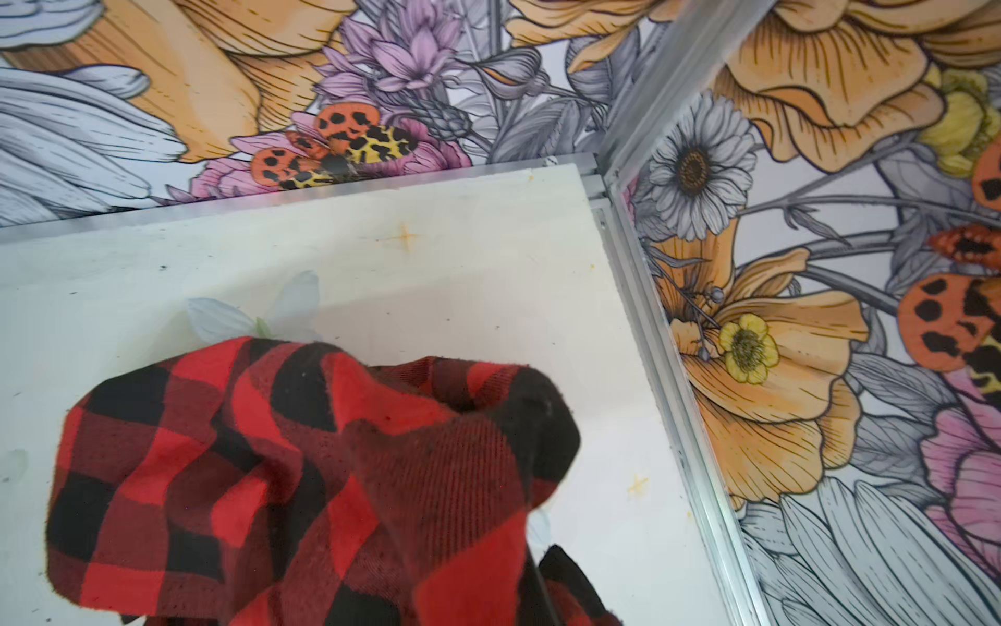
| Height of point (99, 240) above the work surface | 0.0 in |
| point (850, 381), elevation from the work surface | 4.2 in |
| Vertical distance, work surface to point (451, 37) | 4.6 in |
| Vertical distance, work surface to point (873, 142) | 6.9 in |
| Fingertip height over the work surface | 8.4 in |
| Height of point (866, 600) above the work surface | 2.1 in |
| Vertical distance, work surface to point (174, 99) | 3.4 in |
